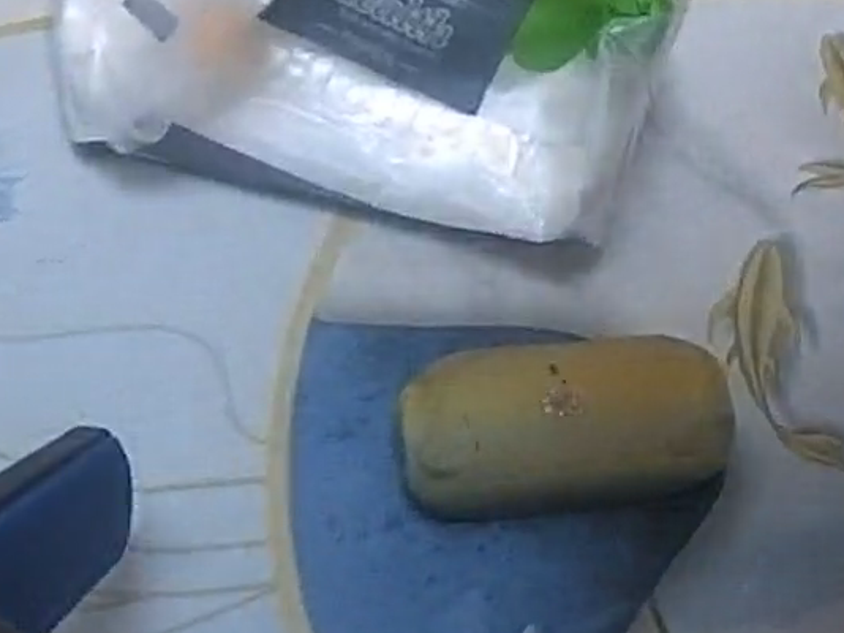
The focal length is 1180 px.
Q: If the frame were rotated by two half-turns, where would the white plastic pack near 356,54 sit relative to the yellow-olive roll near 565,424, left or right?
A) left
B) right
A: A) left
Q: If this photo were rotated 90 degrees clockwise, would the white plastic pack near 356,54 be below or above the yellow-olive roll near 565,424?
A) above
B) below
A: A) above
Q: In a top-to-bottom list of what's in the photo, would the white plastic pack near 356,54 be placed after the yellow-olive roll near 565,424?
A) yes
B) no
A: B) no
